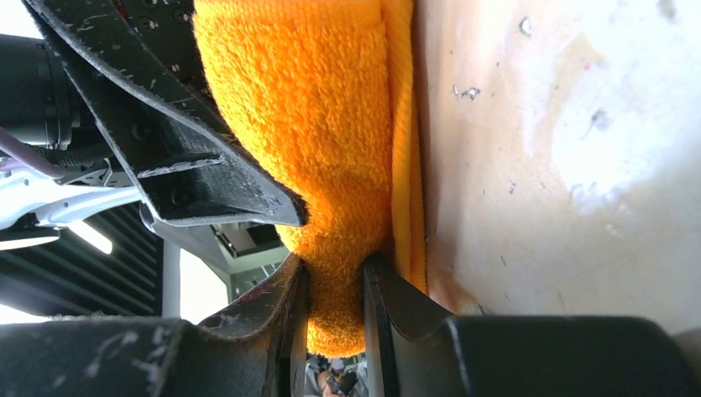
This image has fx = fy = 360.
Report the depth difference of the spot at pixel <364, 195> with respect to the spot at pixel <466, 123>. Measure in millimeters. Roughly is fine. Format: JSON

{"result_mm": 38}

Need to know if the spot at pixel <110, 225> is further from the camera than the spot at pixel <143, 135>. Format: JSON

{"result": true}

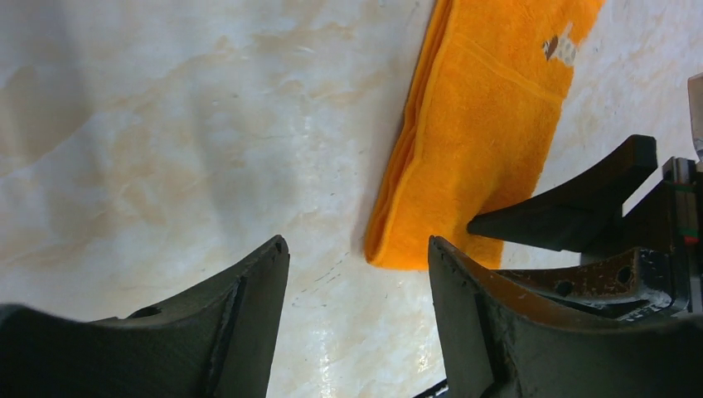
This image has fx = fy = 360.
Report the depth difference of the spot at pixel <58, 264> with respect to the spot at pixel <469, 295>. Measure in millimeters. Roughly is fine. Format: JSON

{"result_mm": 51}

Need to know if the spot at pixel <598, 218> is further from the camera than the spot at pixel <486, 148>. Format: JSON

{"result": false}

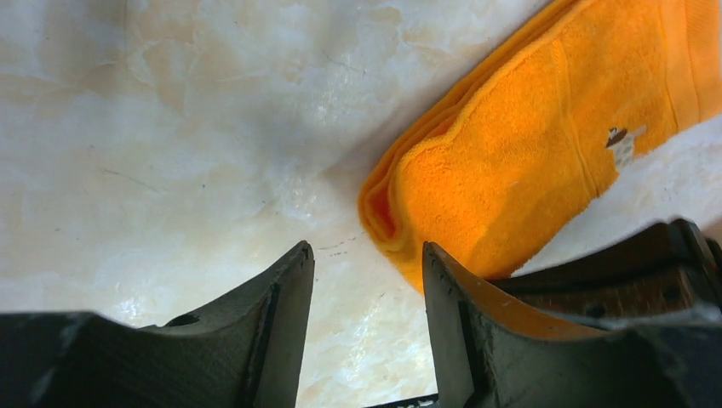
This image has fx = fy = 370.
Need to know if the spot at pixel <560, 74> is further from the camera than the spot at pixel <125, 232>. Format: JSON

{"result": true}

